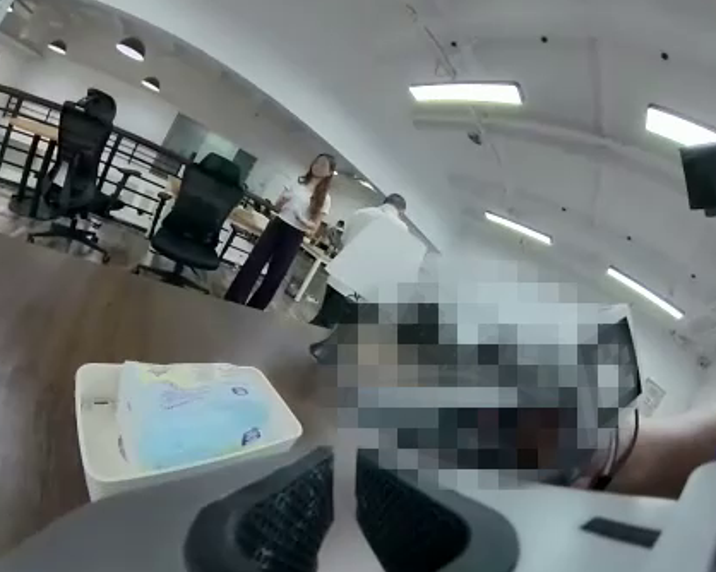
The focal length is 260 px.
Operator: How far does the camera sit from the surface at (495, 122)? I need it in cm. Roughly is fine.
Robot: Around 294 cm.
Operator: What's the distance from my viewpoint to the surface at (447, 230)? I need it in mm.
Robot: Its depth is about 5891 mm.
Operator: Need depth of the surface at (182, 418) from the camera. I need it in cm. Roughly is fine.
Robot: Roughly 18 cm from the viewpoint.
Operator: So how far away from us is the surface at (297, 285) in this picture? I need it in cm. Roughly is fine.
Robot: 425 cm.
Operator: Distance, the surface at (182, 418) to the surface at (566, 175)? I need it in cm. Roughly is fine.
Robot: 437 cm
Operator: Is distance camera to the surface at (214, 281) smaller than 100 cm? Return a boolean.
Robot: False
